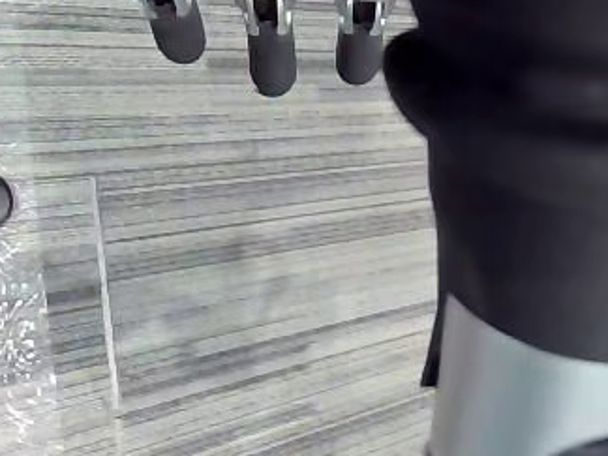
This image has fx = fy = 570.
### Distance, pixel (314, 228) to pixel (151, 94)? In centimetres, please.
I get 24.0 centimeters.

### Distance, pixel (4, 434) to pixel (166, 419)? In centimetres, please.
I get 14.6 centimeters.

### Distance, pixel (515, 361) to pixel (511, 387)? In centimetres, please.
I get 0.4 centimeters.

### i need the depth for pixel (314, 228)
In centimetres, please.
Somewhere near 68.2 centimeters.

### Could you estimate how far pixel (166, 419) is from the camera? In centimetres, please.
Roughly 62.7 centimeters.

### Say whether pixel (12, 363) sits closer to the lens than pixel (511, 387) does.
No.

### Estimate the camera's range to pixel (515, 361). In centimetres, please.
Estimated at 6.5 centimeters.

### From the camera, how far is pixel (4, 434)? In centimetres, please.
The depth is 56.5 centimeters.

